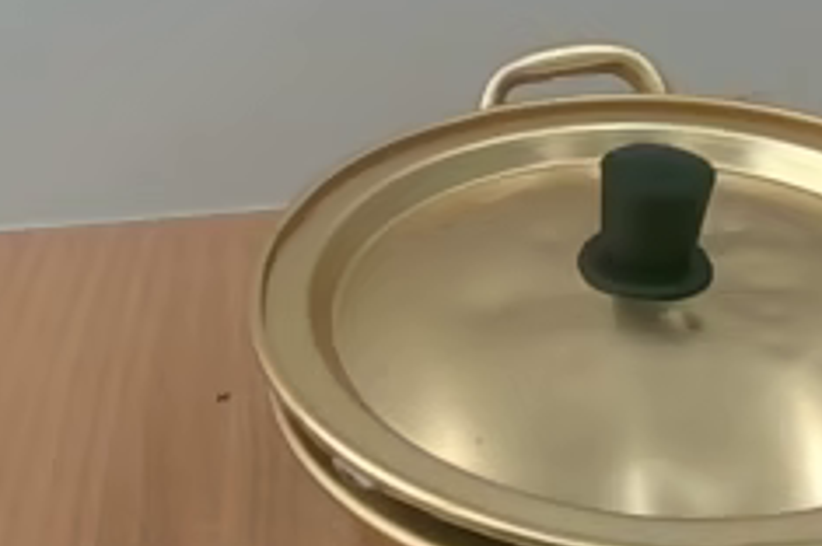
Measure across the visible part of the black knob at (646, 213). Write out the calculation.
Real span ≈ 3.3 cm
Endpoints: (643, 302), (650, 141)
Span in the image = √((650 - 643)² + (302 - 141)²) = 161 px
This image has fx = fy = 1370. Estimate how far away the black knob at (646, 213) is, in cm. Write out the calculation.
Depth = focal length × real span / span in the image = 1370 × 3.3 / 161 = 28.1 cm
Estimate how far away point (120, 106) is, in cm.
48.5
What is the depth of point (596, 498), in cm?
23.8
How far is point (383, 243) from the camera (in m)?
0.323
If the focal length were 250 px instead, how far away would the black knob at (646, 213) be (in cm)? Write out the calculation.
Depth = focal length × real span / span in the image = 250 × 3.3 / 161 = 5.1 cm
